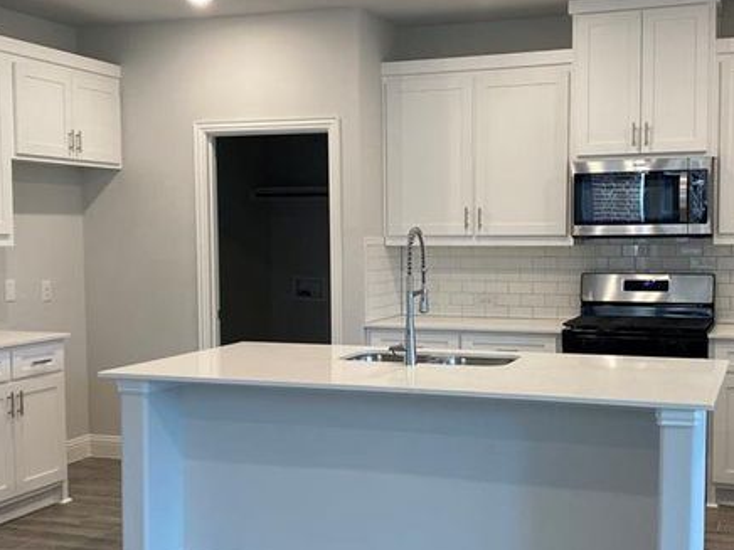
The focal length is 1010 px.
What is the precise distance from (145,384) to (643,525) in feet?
6.35

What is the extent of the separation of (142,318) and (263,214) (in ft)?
6.81

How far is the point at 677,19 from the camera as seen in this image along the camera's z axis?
17.3 ft

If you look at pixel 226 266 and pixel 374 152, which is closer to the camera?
pixel 374 152

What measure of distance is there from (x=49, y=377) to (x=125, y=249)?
4.21 ft

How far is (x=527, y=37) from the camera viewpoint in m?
6.09

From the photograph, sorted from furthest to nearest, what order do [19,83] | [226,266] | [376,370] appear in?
[226,266] → [19,83] → [376,370]

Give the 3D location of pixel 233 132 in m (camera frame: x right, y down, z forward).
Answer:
(-0.79, -0.85, 6.10)

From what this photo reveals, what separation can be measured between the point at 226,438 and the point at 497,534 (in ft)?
3.82

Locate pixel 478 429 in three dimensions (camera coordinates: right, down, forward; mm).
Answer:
(408, 564, 3623)

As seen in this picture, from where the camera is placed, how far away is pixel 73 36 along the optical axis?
644 cm

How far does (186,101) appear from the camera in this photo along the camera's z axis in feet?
20.3

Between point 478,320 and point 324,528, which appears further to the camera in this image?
point 478,320

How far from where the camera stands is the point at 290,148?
817 cm

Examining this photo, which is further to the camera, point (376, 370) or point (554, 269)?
point (554, 269)

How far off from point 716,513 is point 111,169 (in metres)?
4.08

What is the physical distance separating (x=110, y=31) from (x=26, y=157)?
3.95ft

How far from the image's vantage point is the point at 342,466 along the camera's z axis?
386cm

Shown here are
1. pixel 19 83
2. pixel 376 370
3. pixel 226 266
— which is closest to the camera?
pixel 376 370

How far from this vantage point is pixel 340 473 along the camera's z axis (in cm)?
386

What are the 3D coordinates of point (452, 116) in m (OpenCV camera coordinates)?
(0.50, -0.92, 5.91)

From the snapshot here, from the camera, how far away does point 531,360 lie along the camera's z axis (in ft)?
13.1

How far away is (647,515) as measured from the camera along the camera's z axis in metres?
3.38
